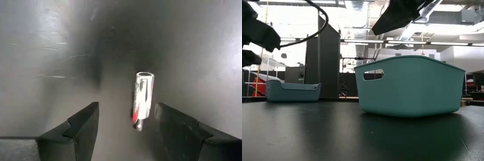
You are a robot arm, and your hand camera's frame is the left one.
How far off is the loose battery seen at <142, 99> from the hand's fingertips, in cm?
2.7 cm
